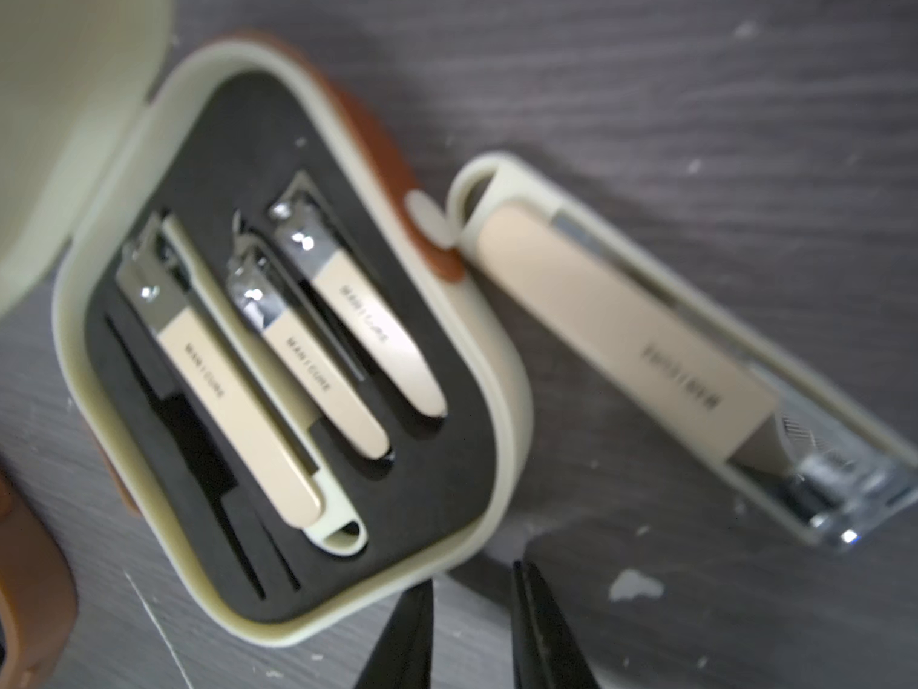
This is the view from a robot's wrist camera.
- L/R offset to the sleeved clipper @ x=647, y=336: right 2.5 centimetres
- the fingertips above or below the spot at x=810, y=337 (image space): below
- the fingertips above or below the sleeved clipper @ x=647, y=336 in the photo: below
